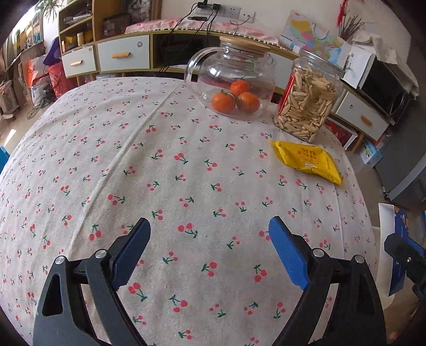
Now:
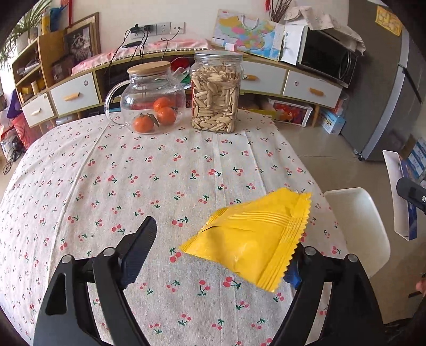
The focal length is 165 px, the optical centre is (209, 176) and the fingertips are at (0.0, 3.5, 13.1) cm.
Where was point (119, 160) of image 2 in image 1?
[190, 136]
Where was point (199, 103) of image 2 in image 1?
[293, 102]
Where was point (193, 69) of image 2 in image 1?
[299, 65]
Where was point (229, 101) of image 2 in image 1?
[321, 112]
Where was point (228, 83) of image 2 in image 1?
[328, 94]
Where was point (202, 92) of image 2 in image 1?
[301, 93]
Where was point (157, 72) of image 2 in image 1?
[254, 51]
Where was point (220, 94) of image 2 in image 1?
[316, 101]
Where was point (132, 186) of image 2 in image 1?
[210, 176]
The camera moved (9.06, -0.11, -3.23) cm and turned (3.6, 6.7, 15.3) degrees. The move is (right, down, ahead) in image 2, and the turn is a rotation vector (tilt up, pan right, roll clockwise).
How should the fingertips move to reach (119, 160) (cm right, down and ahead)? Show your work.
Same point in image 1: (190, 136)
Lens distortion: too large to triangulate
Depth by eye ≈ 24.6 cm
Right of the camera ≈ -15.2 cm
Down from the camera ≈ -2.6 cm
Offset = (right, down, depth) - fingertips = (-15.2, -2.6, 24.6) - (0.0, 3.5, 13.1) = (-15.2, -6.1, 11.5) cm
Between the fingers? no
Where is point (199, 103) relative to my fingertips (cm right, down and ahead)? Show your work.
Same point in image 1: (293, 102)
Lens distortion: too large to triangulate
Depth by eye ≈ 26.8 cm
Right of the camera ≈ -1.8 cm
Down from the camera ≈ -12.8 cm
Offset = (right, down, depth) - fingertips = (-1.8, -12.8, 26.8) - (0.0, 3.5, 13.1) = (-1.8, -16.3, 13.7) cm
Between the fingers? no
